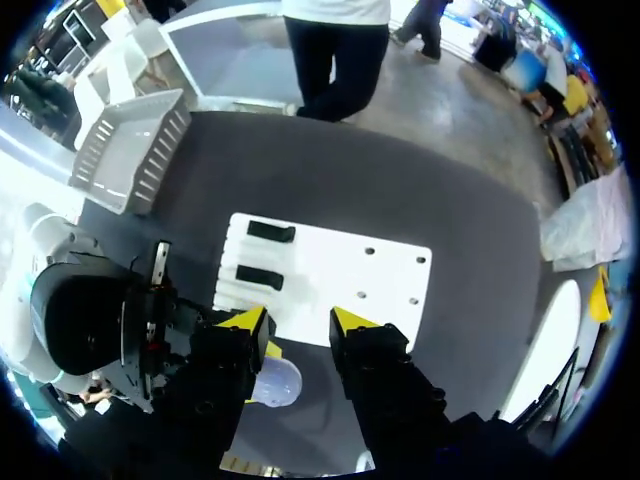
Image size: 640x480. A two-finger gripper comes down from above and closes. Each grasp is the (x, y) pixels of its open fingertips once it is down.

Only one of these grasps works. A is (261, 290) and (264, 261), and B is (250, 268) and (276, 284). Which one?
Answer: A

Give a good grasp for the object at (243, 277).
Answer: [[260, 291], [266, 261]]

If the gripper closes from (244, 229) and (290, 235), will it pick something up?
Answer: No

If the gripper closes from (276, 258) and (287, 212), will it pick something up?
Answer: Yes

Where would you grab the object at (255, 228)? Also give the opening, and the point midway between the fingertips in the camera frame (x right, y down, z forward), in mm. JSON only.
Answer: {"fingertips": [[269, 248], [276, 218]], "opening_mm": 41, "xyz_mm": [-45, 0, 277]}

